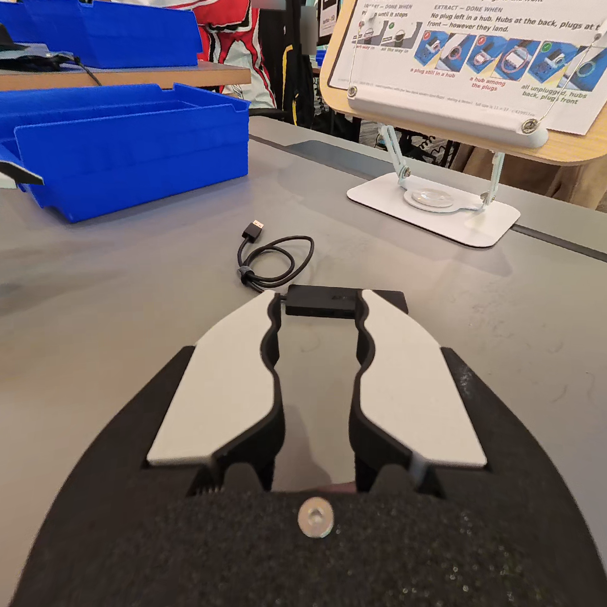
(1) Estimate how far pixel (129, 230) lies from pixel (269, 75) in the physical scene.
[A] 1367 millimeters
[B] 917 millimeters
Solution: A
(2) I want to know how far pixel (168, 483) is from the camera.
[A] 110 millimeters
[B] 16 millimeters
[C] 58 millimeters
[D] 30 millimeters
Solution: C
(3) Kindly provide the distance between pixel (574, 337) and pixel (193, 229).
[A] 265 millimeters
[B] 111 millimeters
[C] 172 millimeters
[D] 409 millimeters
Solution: D
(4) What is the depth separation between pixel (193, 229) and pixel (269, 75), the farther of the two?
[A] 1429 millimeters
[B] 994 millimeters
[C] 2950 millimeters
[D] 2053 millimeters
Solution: B
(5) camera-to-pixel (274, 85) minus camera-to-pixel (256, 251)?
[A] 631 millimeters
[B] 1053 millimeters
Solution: B
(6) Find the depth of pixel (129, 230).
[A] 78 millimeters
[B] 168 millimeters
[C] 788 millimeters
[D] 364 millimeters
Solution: D
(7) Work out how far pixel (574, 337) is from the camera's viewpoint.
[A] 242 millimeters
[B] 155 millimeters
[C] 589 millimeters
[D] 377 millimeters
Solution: A
